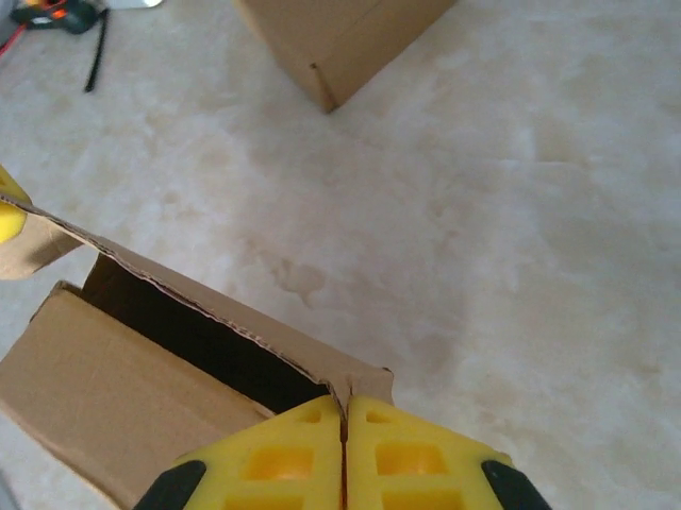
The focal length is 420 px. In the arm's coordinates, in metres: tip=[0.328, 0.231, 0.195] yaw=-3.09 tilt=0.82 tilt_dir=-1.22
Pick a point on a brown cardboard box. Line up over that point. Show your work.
Brown cardboard box: at (135, 367)
Where the gripper would land: (431, 405)
Gap right in the image ≈ -0.081 m
Gap up in the image ≈ 0.014 m
Image right, in the arm's axes = (cos(yaw), sin(yaw)) = (cos(-3.09), sin(-3.09)) = (-0.999, -0.052)
Image up, in the arm's axes = (-sin(yaw), cos(yaw)) = (0.052, -0.999)
Move = gap right * image right + gap up * image up = -0.081 * (-0.999, -0.052) + 0.014 * (0.052, -0.999) = (0.082, -0.010) m
Target = tip + move = (0.328, 0.231) + (0.082, -0.010) = (0.410, 0.221) m
Length of the move = sqrt(0.082^2 + (-0.010)^2) = 0.083 m
Already lined up (within 0.02 m)? 0.083 >= 0.02, so no
